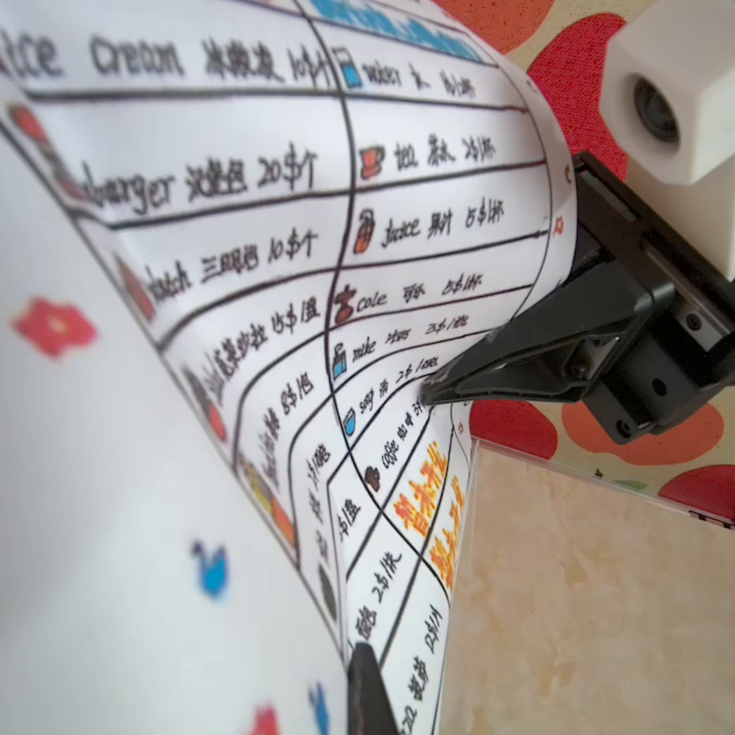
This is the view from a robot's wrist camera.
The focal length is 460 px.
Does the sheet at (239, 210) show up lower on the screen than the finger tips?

No.

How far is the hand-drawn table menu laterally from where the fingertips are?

0.8 centimeters left.

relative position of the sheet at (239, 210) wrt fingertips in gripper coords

1.8 centimeters left, 8.0 centimeters up, 2.1 centimeters forward.

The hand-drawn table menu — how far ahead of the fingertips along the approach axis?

2.9 centimeters.

